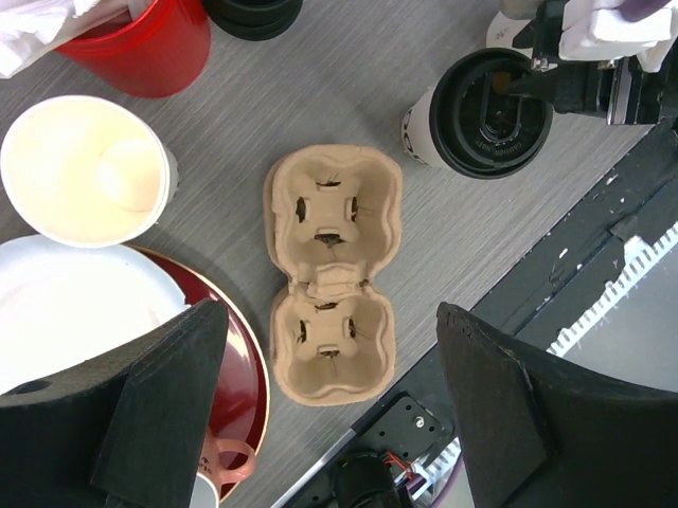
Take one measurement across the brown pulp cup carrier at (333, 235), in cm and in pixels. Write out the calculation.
Actual size: about 21.1 cm
Edges: (333, 145), (333, 404)
Size in the image = 404 - 145 = 259 px
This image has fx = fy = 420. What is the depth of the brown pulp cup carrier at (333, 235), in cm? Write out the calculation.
Depth = focal length * actual size / size in the image = 420 * 21.1 / 259 = 34.2 cm
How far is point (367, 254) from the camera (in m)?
0.348
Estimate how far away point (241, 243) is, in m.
0.390
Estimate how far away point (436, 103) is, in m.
0.286
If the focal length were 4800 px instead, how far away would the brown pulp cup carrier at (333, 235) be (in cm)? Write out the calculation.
Depth = focal length * actual size / size in the image = 4800 * 21.1 / 259 = 391.0 cm
